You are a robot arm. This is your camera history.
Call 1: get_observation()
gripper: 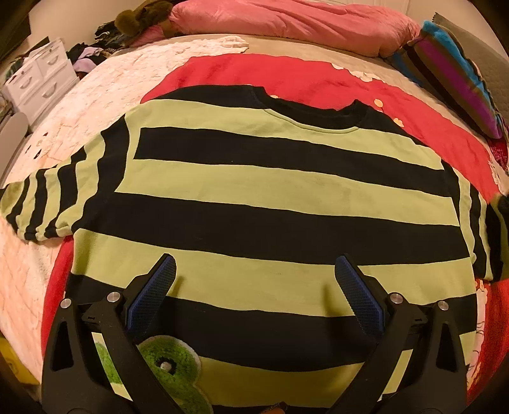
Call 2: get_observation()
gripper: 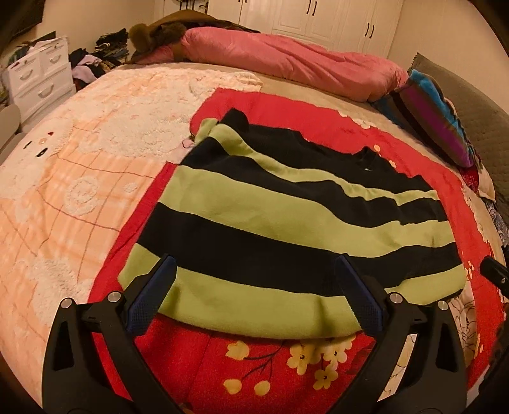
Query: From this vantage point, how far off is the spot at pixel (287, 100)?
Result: ~39.0 centimeters
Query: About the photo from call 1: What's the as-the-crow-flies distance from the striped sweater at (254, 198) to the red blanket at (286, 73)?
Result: ~23.7 centimeters
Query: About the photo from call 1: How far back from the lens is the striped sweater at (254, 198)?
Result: ~16.0 centimeters
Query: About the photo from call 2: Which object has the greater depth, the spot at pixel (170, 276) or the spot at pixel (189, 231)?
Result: the spot at pixel (189, 231)
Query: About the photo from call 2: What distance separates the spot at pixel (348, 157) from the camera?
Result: ~28.9 centimeters
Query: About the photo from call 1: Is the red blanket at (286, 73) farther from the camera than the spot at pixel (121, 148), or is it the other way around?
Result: the red blanket at (286, 73)
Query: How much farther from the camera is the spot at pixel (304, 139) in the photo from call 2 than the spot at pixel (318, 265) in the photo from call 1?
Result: 14.9 centimeters
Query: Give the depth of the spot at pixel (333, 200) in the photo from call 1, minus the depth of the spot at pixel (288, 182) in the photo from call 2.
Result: -2.9 centimeters
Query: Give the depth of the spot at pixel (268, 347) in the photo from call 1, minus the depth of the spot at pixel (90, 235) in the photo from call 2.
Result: -5.5 centimeters
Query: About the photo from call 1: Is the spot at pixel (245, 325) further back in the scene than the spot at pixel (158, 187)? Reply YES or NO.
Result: NO
